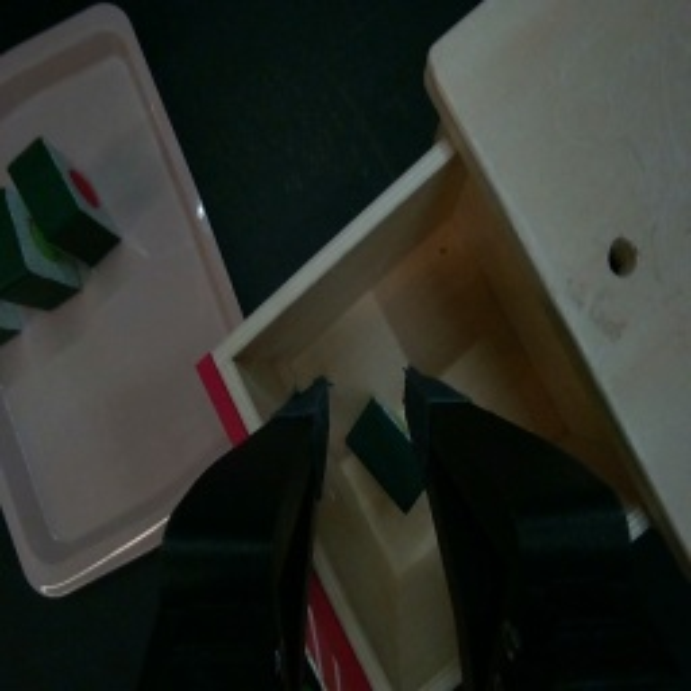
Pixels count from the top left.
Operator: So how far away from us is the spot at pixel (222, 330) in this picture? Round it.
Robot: 22 centimeters
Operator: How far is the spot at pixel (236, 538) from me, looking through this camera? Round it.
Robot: 7 centimeters
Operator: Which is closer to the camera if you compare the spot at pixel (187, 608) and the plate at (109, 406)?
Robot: the spot at pixel (187, 608)
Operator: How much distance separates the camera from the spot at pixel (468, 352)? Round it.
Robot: 21 centimeters
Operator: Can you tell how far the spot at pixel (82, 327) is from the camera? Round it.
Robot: 22 centimeters
